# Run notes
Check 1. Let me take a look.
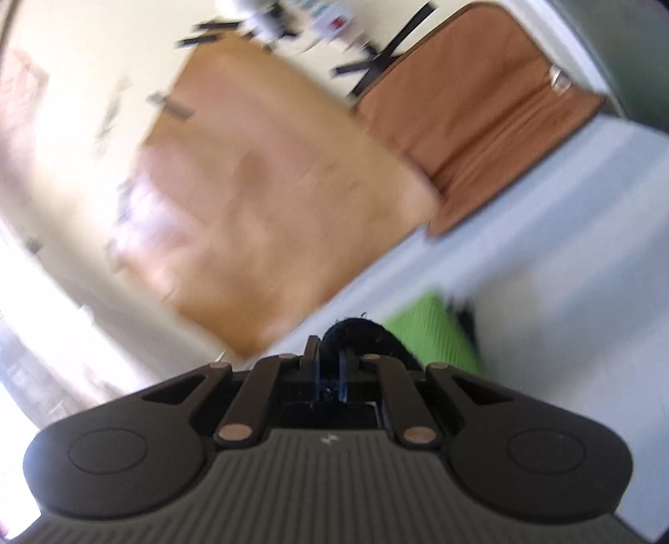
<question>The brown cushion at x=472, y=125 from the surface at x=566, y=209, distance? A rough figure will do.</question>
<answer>240mm</answer>
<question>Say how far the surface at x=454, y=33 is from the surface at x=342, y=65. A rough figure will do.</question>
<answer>180mm</answer>
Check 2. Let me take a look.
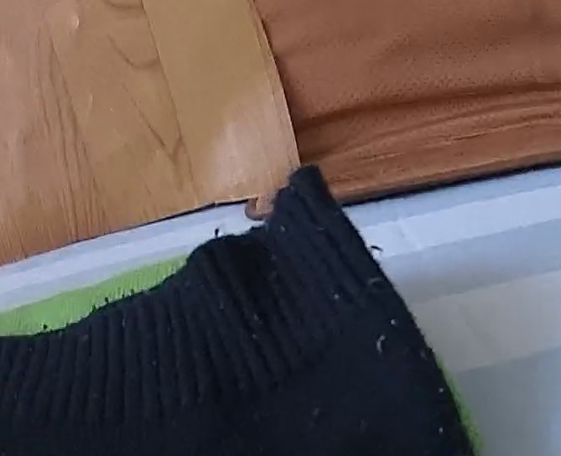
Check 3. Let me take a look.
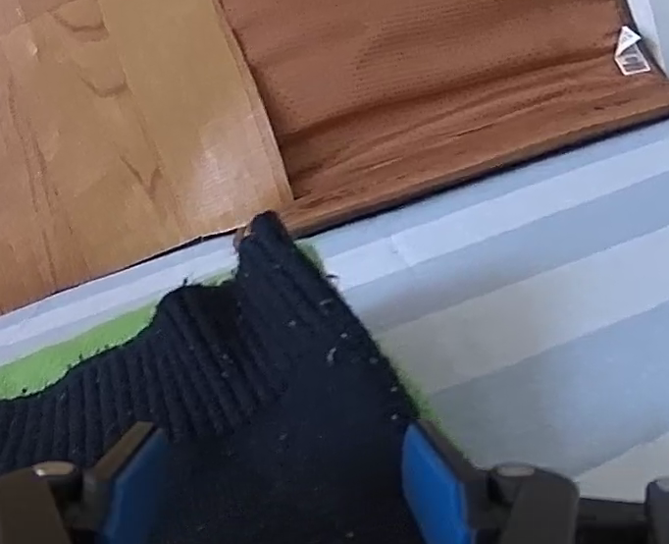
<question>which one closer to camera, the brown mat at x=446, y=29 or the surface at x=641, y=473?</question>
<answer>the surface at x=641, y=473</answer>
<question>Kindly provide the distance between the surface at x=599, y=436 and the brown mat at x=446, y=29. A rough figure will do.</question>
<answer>392mm</answer>
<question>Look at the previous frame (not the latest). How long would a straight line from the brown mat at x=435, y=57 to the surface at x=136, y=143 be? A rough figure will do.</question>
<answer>249mm</answer>
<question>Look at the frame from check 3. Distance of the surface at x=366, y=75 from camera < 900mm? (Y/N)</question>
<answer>Y</answer>
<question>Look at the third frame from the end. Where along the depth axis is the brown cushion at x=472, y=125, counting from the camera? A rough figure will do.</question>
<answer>372mm</answer>
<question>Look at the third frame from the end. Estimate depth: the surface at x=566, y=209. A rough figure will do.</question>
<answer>192mm</answer>
